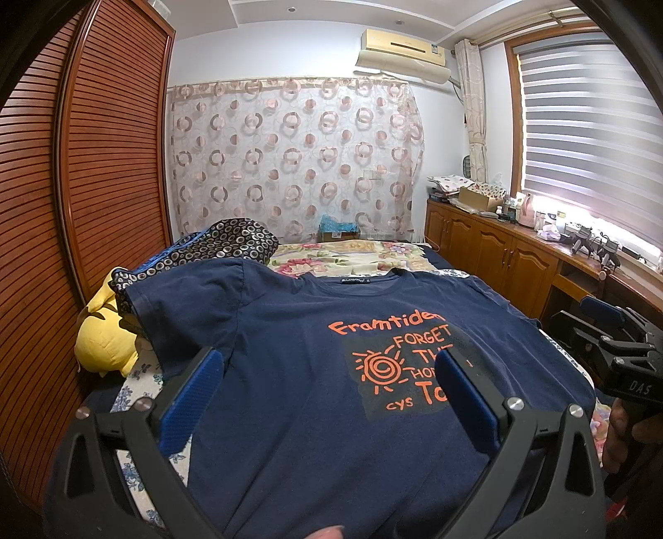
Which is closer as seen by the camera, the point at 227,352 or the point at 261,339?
the point at 227,352

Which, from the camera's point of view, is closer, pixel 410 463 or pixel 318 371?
pixel 410 463

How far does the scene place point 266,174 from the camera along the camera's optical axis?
6.628 ft

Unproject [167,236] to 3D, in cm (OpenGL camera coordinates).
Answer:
(-88.6, 21.2, -117.7)

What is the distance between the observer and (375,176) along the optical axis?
2152mm

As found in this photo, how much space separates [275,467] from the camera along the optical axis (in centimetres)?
17.1

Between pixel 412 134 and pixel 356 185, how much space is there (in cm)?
74.5

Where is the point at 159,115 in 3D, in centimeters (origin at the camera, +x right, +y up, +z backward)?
(-86.7, 81.3, -89.0)

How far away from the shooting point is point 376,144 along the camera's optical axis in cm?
203.6

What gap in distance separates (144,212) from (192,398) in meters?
1.216

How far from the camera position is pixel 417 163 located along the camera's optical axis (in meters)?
2.135

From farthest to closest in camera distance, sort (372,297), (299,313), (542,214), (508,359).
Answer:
1. (542,214)
2. (372,297)
3. (299,313)
4. (508,359)

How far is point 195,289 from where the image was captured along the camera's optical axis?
325 millimetres

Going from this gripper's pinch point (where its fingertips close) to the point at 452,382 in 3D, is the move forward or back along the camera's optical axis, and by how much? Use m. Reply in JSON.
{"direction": "back", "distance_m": 0.041}

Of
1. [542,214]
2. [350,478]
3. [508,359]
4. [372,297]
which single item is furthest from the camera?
[542,214]

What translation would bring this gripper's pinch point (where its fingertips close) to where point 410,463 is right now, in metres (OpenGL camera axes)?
(0.074, -0.136, -0.045)

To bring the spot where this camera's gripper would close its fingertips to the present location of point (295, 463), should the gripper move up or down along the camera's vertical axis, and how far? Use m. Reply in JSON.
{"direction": "down", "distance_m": 0.132}

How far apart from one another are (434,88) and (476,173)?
963 mm

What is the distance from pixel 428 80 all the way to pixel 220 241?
98.66 inches

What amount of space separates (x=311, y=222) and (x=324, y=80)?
132.9 cm

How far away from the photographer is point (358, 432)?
8.44 inches

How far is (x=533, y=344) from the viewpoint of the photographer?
12.09 inches

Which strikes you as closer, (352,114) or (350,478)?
(350,478)

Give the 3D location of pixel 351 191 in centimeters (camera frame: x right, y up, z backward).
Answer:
(19.6, 74.6, -219.6)

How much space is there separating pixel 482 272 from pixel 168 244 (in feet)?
6.727

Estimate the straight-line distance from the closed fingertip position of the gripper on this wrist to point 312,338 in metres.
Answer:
0.235

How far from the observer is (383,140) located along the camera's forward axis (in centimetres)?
202.2
